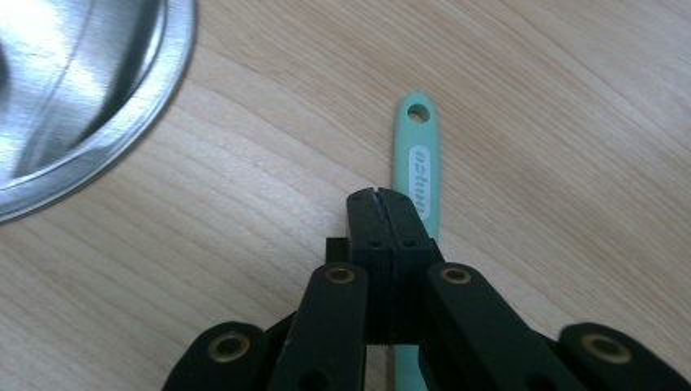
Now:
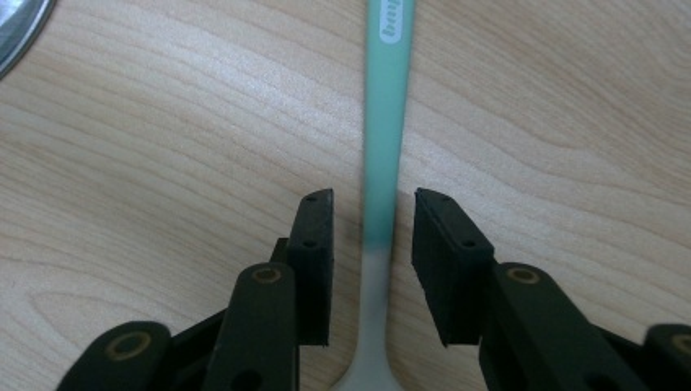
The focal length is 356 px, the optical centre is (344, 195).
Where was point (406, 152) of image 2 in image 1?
hidden
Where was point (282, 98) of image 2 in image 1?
hidden
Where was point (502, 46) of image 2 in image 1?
[580, 248]
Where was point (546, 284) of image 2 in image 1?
on the gripper
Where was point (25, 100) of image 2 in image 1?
[80, 226]
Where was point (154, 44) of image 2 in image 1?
[234, 191]
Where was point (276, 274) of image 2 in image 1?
on the gripper
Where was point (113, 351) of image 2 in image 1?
on the gripper
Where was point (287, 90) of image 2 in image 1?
hidden
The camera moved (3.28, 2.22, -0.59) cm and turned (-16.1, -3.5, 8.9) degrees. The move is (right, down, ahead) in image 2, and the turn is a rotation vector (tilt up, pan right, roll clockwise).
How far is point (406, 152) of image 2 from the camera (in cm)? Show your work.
Same point in image 1: hidden, so can't triangulate
Depth ≈ 11.9 cm
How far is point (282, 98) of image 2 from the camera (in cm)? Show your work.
Same point in image 1: hidden, so can't triangulate
Depth ≈ 11.8 cm
